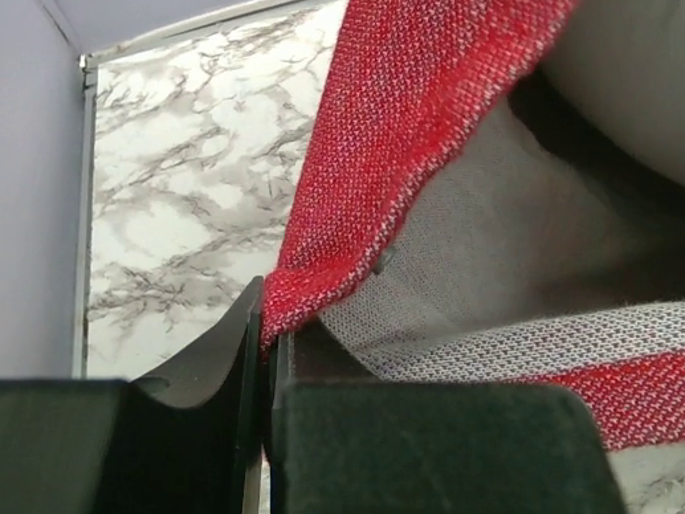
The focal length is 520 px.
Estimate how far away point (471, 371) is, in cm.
12.8
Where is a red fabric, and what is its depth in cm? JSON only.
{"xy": [653, 400], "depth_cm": 11.0}
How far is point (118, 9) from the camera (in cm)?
70.5
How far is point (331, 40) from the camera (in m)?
0.651
